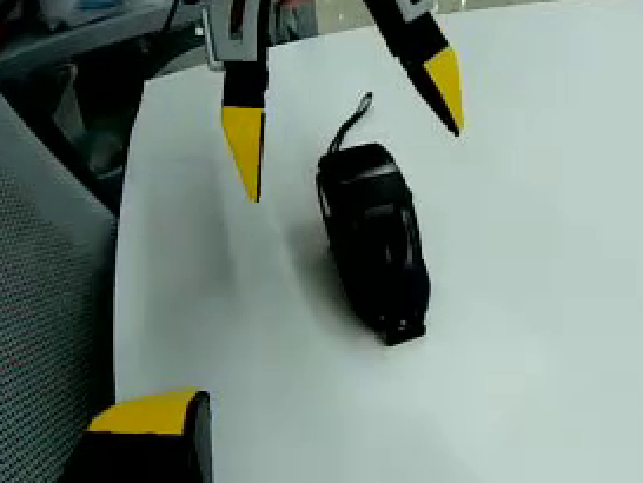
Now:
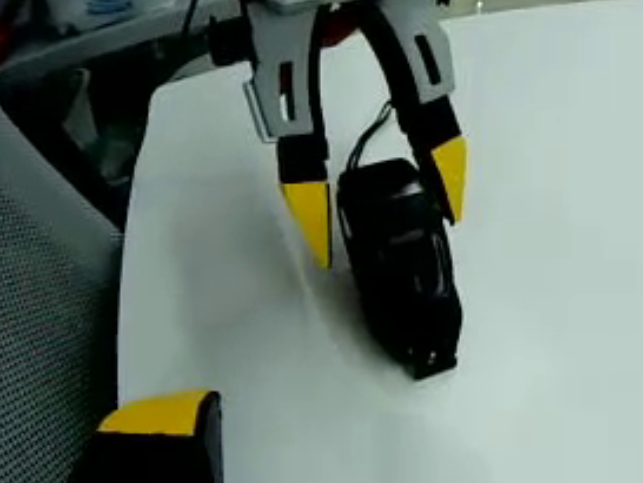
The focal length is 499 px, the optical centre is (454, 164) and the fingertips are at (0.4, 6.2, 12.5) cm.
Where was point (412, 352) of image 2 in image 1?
[384, 320]
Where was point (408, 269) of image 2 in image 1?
[379, 239]
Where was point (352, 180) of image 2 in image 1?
[331, 162]
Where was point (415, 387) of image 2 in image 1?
[389, 358]
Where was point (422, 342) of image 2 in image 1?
[394, 311]
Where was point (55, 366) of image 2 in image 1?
[55, 347]
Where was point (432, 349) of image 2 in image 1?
[402, 318]
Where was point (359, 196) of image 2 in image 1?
[337, 176]
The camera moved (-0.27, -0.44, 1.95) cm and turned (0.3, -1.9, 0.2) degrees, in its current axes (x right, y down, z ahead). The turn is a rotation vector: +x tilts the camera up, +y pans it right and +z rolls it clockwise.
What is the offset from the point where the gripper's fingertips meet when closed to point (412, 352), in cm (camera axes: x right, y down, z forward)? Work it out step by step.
Same point in image 1: (384, 320)
Lens distortion: too large to triangulate
Depth by eye ≈ 23.6 cm
Right of the camera ≈ -2.1 cm
Down from the camera ≈ 9.4 cm
From the fingertips = (right, down, depth) - fingertips = (-2.1, 9.4, 23.6) - (0.4, 6.2, 12.5) = (-2.5, 3.2, 11.1) cm
Is that point where the fingertips would close? no
